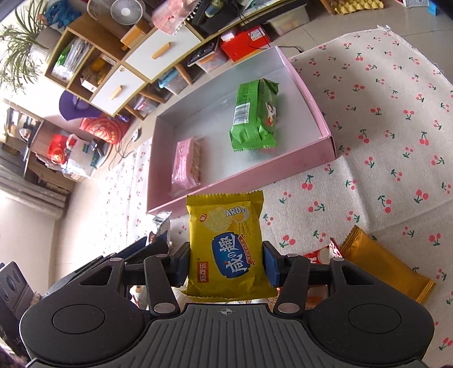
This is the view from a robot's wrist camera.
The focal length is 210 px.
Were this image turned on its side clockwise, would the pink packet seen at (186,166) be shown below or above the orange-gold sachet seen at (359,249)?

above

Would the pink packet seen at (186,166) take up more of the picture if it were relocated to the orange-gold sachet seen at (359,249)'s position?

yes

With the camera held level facing south, which way from centre lies the orange-gold sachet seen at (359,249), east or west?

west

Were the two exactly the same model, which would appear tinier in this gripper's view, the orange-gold sachet seen at (359,249) or the pink packet seen at (186,166)?

the pink packet

